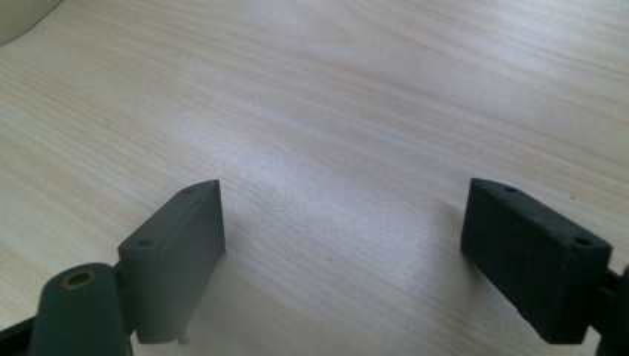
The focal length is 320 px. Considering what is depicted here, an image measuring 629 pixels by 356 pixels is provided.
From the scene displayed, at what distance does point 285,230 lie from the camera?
106mm

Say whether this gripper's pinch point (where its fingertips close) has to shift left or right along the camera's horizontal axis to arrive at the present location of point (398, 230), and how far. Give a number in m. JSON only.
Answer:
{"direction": "right", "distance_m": 0.019}

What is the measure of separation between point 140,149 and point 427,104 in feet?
0.362

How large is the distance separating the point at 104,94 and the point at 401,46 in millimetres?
124

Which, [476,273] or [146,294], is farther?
[476,273]

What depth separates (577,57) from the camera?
0.133 metres

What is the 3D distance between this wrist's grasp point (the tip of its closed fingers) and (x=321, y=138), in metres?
0.023

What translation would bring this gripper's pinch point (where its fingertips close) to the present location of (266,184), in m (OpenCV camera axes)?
(-0.025, -0.004, 0.000)

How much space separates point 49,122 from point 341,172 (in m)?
0.115

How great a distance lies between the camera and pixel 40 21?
14.7 centimetres

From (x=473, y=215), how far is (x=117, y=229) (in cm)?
11.0

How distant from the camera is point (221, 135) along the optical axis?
121 mm

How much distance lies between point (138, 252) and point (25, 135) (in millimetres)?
104

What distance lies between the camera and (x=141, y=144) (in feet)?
0.393

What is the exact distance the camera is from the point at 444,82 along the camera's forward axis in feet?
0.423

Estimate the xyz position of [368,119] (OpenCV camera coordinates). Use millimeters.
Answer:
(21, -22, 123)

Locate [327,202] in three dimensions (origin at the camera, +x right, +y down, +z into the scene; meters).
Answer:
(0.004, 0.008, 0.110)

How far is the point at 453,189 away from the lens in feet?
0.364

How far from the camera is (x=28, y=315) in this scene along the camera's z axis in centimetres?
9.5

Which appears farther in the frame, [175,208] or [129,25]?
[129,25]

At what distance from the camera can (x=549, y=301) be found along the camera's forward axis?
6.3 cm

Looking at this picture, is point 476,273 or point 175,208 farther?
point 476,273

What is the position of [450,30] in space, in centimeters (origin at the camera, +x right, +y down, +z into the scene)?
(6.0, -6.4, 14.0)

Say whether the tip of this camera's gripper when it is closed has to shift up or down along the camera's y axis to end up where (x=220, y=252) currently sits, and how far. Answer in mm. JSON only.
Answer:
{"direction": "down", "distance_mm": 17}

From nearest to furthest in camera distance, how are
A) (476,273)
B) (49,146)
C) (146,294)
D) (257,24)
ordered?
(146,294), (476,273), (49,146), (257,24)

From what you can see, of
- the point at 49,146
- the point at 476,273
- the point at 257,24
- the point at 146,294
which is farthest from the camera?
the point at 257,24

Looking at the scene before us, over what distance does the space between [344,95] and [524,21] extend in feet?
0.296
